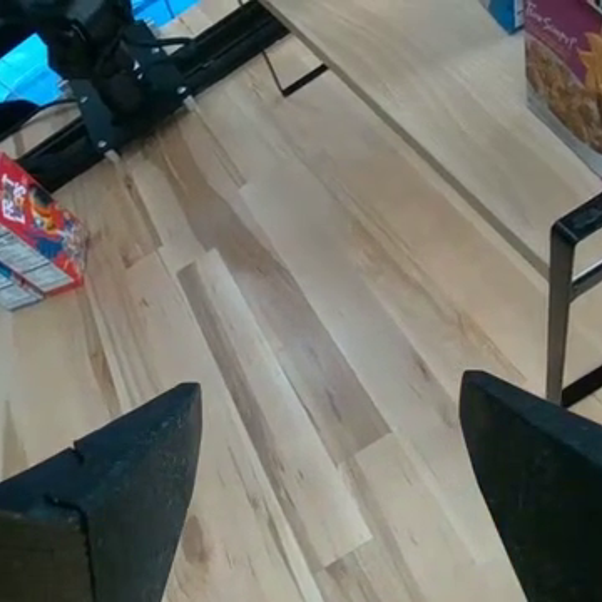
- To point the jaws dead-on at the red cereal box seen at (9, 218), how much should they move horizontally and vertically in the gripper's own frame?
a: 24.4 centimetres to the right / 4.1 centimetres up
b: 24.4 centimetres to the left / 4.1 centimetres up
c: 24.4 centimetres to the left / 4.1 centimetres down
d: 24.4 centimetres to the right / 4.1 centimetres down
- c: 24.4 centimetres to the left / 4.1 centimetres down
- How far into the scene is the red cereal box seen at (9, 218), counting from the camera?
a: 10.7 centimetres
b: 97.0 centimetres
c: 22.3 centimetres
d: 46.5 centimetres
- d: 46.5 centimetres
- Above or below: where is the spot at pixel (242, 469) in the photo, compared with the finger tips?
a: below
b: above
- a: below
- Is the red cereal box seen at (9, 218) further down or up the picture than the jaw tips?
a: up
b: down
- a: up
